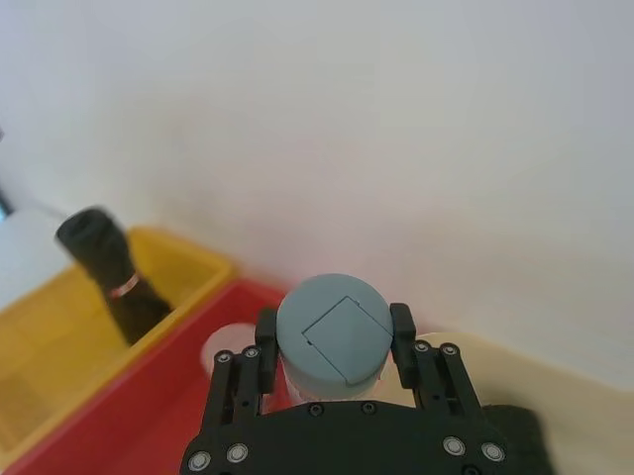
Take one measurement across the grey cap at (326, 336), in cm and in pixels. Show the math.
Real size ≈ 4.7 cm
Edge pixels: (276, 336), (392, 336)
Size in pixels = 392 - 276 = 116 px
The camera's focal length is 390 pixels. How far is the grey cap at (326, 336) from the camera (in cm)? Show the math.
Distance from the camera = focal length * real size / size in pixels = 390 * 4.7 / 116 = 15.8 cm
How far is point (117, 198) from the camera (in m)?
0.516
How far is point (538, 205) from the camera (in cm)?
21.9
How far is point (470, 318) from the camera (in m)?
0.301
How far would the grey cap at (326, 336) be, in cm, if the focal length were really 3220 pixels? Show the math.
Distance from the camera = focal length * real size / size in pixels = 3220 * 4.7 / 116 = 130.5 cm
